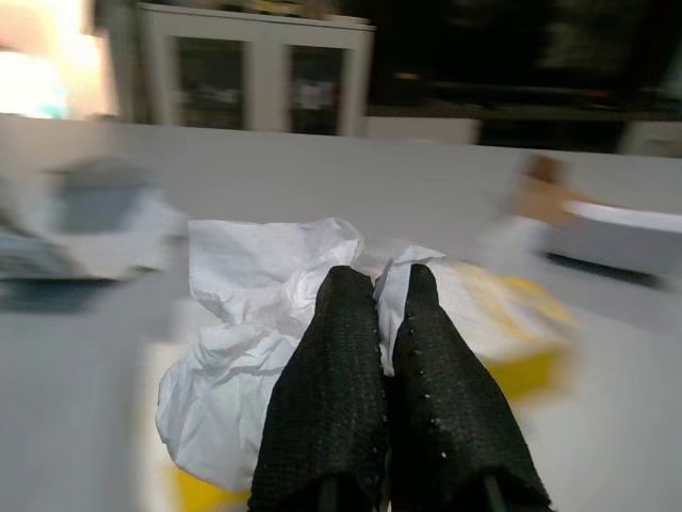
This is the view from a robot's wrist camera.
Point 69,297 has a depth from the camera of 277 mm.
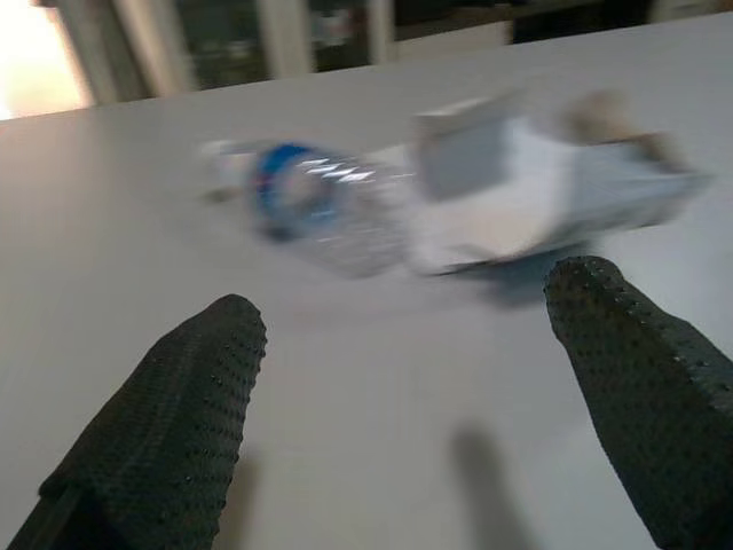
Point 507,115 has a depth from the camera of 261 mm.
